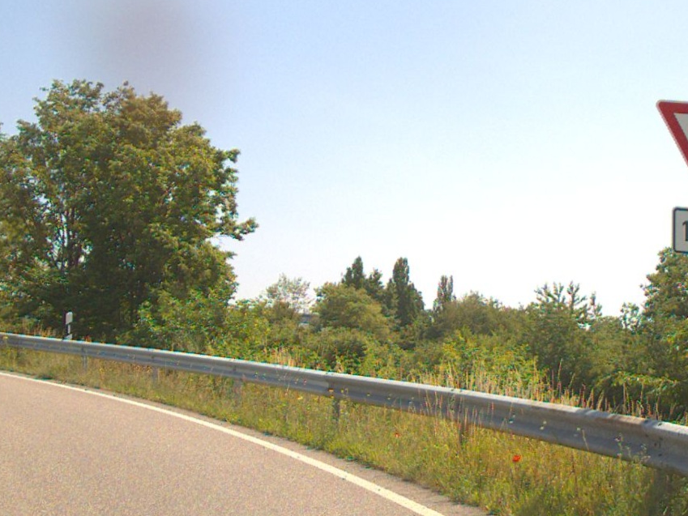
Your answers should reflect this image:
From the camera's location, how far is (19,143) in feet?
138

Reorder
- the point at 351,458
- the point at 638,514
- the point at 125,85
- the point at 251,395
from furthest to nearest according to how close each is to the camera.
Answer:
1. the point at 125,85
2. the point at 251,395
3. the point at 351,458
4. the point at 638,514

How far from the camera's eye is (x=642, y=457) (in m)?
8.00

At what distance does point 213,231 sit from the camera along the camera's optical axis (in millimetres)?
37456

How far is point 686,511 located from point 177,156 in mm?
29863

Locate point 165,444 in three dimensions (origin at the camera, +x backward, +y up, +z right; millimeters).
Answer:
(-14890, -2018, -2026)

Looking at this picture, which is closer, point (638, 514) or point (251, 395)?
point (638, 514)

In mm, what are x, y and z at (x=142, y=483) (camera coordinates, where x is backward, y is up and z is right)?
(-11486, -1885, -1774)

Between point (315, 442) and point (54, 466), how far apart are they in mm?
3353

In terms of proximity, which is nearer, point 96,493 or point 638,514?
point 638,514

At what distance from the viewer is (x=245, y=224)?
131 feet

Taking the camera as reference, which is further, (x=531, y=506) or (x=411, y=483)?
(x=411, y=483)

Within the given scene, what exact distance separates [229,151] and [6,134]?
9.36 meters

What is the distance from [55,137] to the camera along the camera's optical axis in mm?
44781

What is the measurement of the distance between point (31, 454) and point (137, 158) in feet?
72.6

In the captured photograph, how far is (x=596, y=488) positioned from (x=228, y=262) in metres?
26.4

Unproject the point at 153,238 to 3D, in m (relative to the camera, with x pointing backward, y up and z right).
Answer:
(-35.01, 0.48, -5.07)

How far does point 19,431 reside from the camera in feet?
53.0

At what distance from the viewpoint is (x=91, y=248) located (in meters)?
38.3

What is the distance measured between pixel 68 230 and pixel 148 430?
91.1 feet

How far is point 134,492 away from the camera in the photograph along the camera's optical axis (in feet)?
35.7

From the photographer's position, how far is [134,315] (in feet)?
126

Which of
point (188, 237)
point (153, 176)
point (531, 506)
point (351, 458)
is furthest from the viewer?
point (188, 237)
